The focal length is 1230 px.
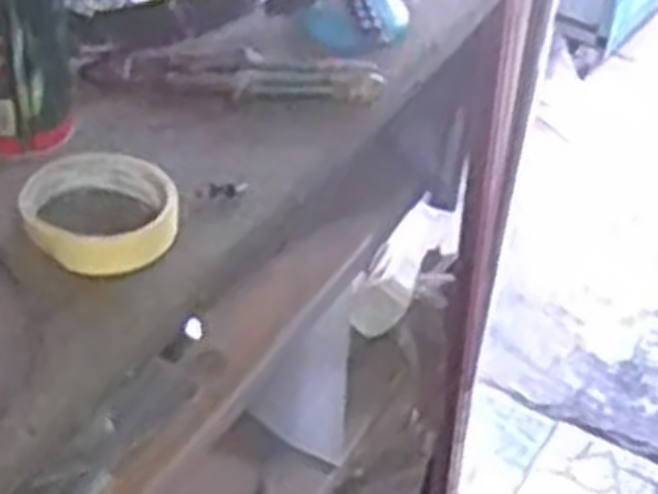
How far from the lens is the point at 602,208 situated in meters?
2.527

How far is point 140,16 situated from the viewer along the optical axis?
2.899ft

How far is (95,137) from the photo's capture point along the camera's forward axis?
0.822 m

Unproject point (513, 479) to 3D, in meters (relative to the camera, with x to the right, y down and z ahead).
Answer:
(0.290, 0.363, 1.933)

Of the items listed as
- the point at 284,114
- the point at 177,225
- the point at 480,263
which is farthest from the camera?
the point at 480,263

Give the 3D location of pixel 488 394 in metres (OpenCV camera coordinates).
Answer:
(0.266, 0.244, 2.049)

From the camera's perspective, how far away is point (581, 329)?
88.10 inches

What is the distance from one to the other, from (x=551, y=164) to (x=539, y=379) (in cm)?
63.6

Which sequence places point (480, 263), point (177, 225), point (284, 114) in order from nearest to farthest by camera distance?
1. point (177, 225)
2. point (284, 114)
3. point (480, 263)

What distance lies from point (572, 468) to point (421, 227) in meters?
0.663

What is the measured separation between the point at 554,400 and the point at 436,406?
640mm

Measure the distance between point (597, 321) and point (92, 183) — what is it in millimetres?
1633

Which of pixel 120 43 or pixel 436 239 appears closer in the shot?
pixel 120 43

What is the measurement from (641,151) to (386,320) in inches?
56.58

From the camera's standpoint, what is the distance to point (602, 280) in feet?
7.722

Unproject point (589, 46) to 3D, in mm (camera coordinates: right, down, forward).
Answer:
(613, -472, 2850)

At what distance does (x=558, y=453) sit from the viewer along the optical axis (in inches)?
78.14

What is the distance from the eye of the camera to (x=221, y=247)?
0.763m

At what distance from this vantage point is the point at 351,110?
0.865 m

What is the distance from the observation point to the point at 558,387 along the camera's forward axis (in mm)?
2104

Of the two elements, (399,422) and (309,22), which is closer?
(309,22)

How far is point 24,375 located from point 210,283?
13.1 cm
